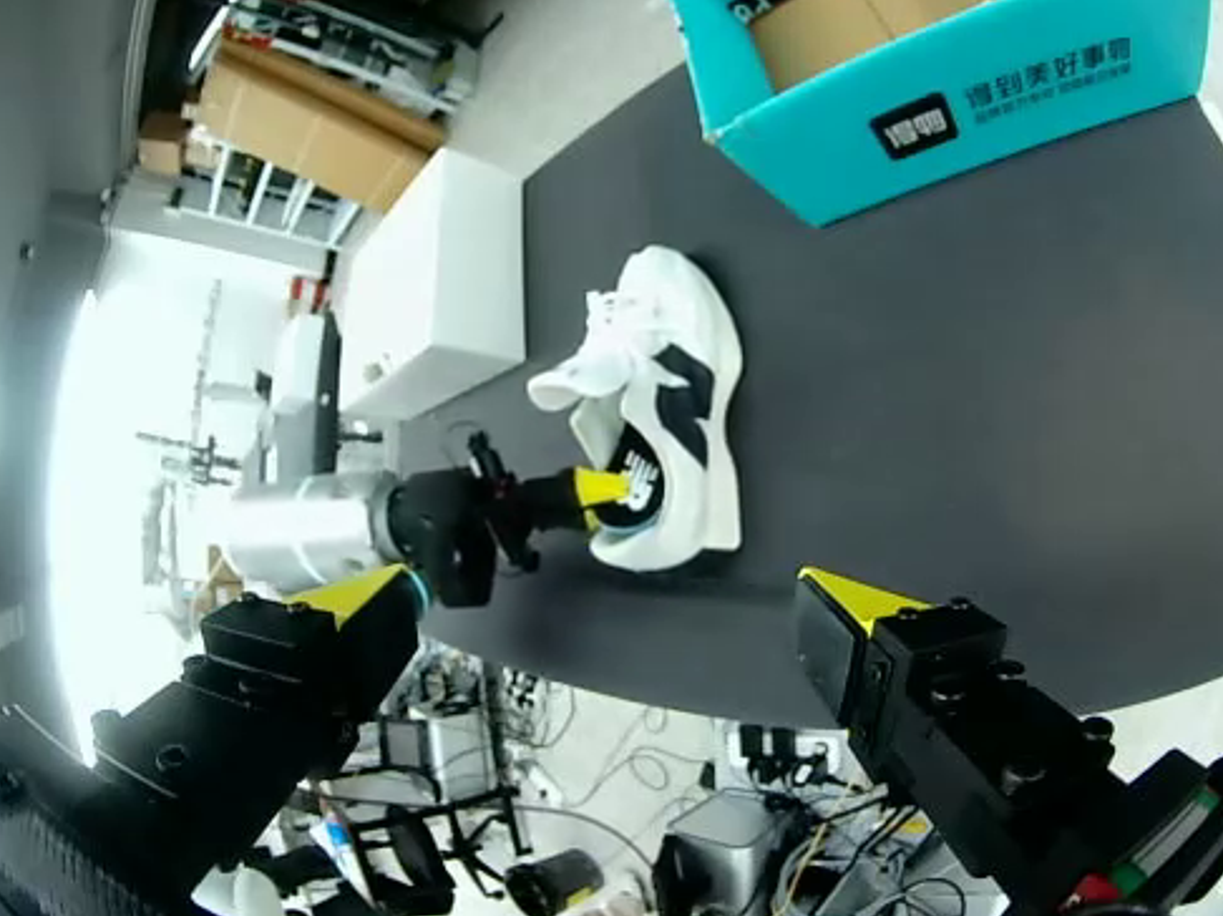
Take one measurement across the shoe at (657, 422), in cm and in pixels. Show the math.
True size ≈ 23.4 cm
Edge pixels: (606, 294), (708, 549)
Size in pixels = √((708 − 606)² + (549 − 294)²) = 275 px
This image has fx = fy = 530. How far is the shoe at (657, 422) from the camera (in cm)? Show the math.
Distance = focal length × true size / size in pixels = 530 × 23.4 / 275 = 45.1 cm
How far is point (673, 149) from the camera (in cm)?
55.5
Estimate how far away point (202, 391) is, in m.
3.254
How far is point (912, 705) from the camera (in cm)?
5.9
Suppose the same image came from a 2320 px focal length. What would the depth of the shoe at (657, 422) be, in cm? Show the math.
Distance = focal length × true size / size in pixels = 2320 × 23.4 / 275 = 197.4 cm
